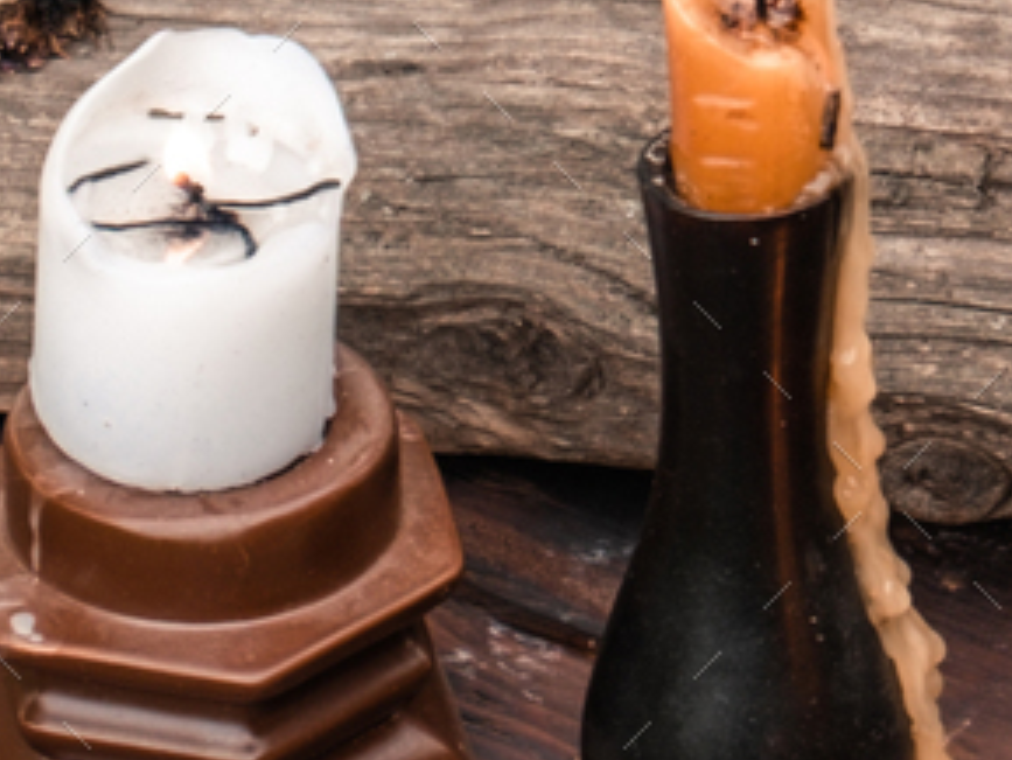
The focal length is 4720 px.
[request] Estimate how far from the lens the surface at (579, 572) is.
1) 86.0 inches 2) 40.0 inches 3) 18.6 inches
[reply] 2)
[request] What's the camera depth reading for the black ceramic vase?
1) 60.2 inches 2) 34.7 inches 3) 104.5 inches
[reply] 2)
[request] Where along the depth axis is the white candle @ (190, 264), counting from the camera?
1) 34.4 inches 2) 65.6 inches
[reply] 1)
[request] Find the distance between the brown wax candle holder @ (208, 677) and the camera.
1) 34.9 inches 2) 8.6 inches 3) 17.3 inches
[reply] 1)
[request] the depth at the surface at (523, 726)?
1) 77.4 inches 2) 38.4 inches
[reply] 2)
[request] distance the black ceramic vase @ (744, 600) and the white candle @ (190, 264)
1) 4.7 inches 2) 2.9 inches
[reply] 1)
